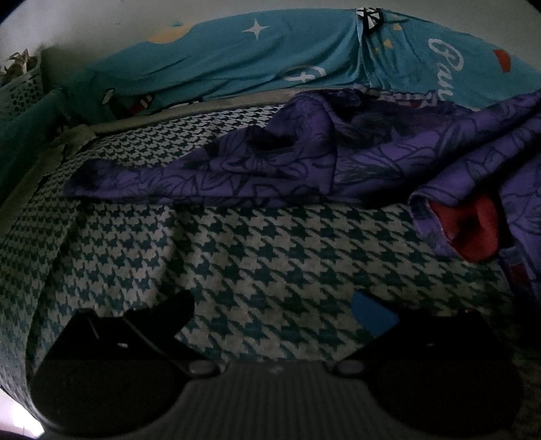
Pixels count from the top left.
(1) Need depth of the turquoise printed cloth at 236,64 from the camera. Measure in centimeters. Round it. Just the number.
Solution: 37
(2) From this vantage point, how far off is the houndstooth bedsheet at 256,244? Measure in centimeters. Round it. Just the number.
Solution: 20
(3) Find the distance between the teal-and-white houndstooth sheet at 270,257 and the camera. Measure in centimeters. Round it. Just the number.
Solution: 19
